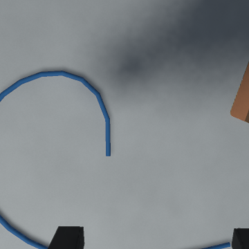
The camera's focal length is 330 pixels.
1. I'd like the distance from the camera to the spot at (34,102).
21.8 cm.
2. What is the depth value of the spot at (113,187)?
23.3 cm.
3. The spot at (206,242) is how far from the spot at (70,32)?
18.3 cm.
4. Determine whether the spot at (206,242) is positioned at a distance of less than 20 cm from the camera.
Nope.
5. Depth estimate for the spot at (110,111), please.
22.8 cm.
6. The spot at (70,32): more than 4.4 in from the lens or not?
Yep.
